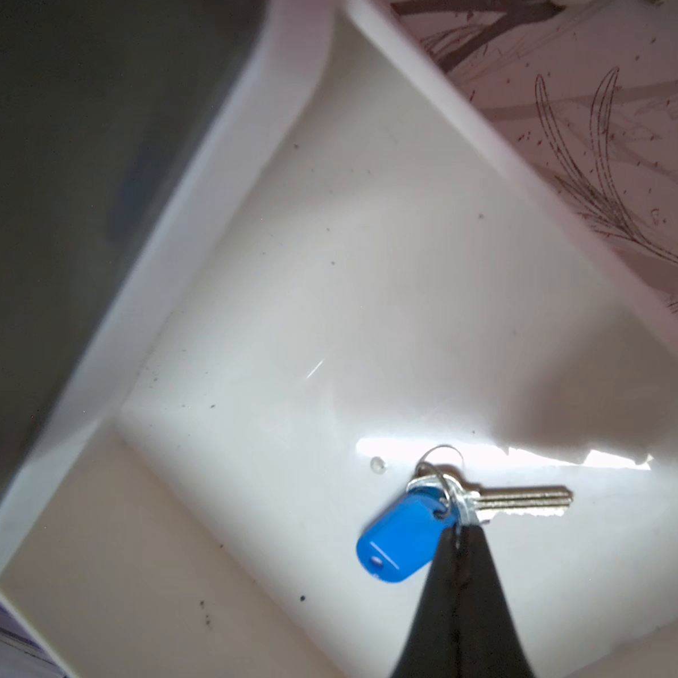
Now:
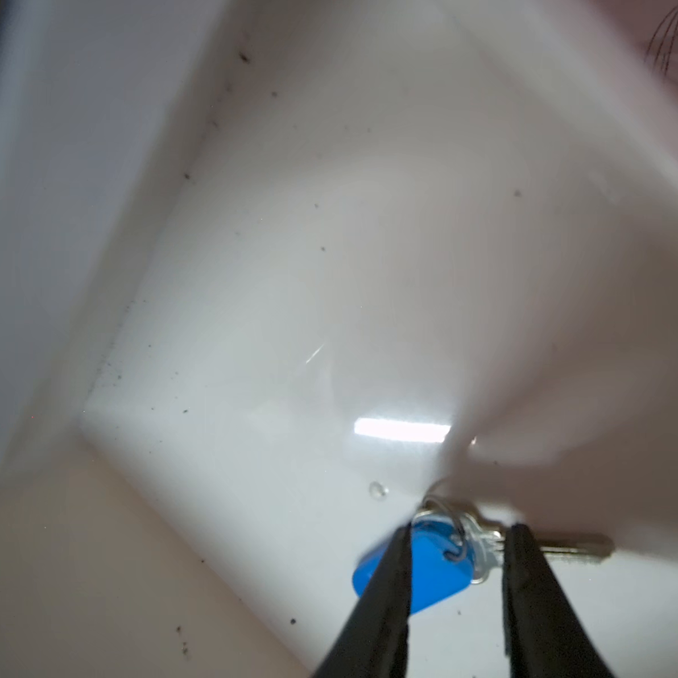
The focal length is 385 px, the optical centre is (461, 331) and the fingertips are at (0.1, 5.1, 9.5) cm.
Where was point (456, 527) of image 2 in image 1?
[444, 491]
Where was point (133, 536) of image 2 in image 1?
[161, 523]
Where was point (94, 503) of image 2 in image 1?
[128, 493]
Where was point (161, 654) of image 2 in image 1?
[187, 628]
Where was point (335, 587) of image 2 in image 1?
[341, 560]
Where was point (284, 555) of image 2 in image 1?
[296, 534]
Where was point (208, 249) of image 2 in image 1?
[238, 268]
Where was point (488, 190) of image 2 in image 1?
[460, 215]
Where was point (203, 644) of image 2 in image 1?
[223, 620]
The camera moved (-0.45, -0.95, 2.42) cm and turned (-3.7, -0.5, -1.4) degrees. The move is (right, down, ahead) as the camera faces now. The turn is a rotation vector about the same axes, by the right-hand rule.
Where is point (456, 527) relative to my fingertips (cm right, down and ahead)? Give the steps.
Match in image 1: (444, 491)
Lens distortion: small
With the camera's turn undone = (444, 491) rotated by (3.7, 0.5, 1.4) degrees = (444, 462)
Parallax in y = 462 − 527 = -65 px
Pixels from centre = 462 − 331 = 131 px
Depth = (focal length × move down − pixels from centre × move ahead) ÷ parallax = (385 × (-0.95) − 131 × 2.42) ÷ (-65) = (-365.75 − 317.02) ÷ (-65) = -682.77 ÷ (-65) = 10.5 cm
Right of the camera ≈ -0.1 cm
Down from the camera ≈ 5.0 cm
Offset = (right, down, depth) − fingertips = (-0.1, 5.0, 10.5) − (0.1, 5.1, 9.5) = (-0.2, -0.1, 1.0) cm
Between the fingers? maybe
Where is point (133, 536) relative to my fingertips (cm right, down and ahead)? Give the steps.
Match in image 1: (161, 523)
Lens distortion: small
With the camera's turn undone = (161, 523) rotated by (3.7, 0.5, 1.4) degrees = (171, 485)
Parallax in y = 485 − 536 = -51 px
Pixels from centre = 485 − 331 = 154 px
Depth = (focal length × move down − pixels from centre × move ahead) ÷ parallax = (385 × (-0.95) − 154 × 2.42) ÷ (-51) = (-365.75 − 372.68) ÷ (-51) = -738.43 ÷ (-51) = 14.5 cm
Right of the camera ≈ -12.4 cm
Down from the camera ≈ 7.3 cm
Offset = (right, down, depth) − fingertips = (-12.4, 7.3, 14.5) − (0.1, 5.1, 9.5) = (-12.5, 2.2, 5.0) cm
Between the fingers? no
